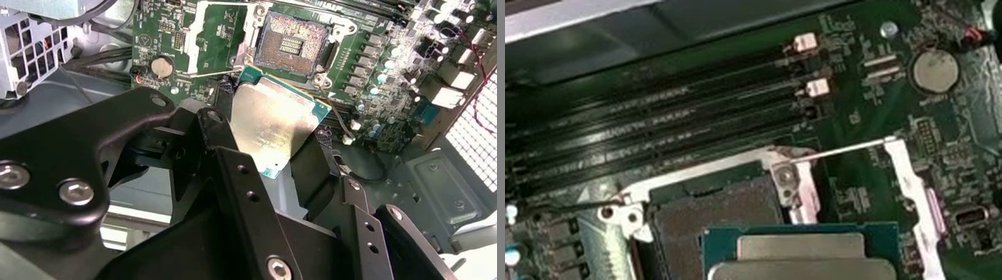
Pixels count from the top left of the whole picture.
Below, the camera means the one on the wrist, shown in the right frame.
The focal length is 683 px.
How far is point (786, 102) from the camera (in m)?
0.31
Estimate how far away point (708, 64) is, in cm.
31.3
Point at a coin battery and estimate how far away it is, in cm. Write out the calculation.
Location: (935, 69)
Edges: (914, 61), (955, 81)
Apparent size = sqrt((955 - 914)^2 + (81 - 61)^2) = 46 px
Physical size: about 2.1 cm
Distance from the camera = focal length * physical size / apparent size = 683 * 2.1 / 46 = 31.2 cm
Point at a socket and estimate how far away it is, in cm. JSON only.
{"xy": [701, 213], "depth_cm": 30.5}
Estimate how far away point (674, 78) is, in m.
0.31
